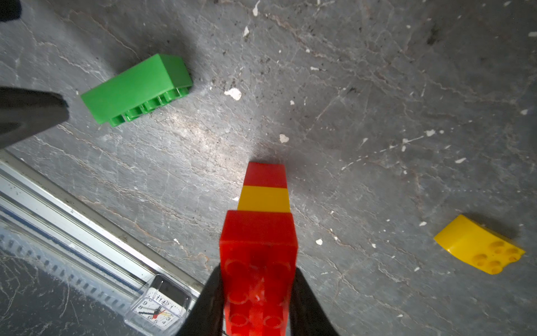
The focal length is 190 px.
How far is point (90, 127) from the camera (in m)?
0.161
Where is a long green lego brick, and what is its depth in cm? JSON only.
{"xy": [157, 81], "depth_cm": 11.3}
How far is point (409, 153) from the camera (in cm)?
15.1
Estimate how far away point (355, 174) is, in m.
0.162
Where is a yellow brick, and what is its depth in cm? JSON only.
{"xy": [474, 244], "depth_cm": 16.2}
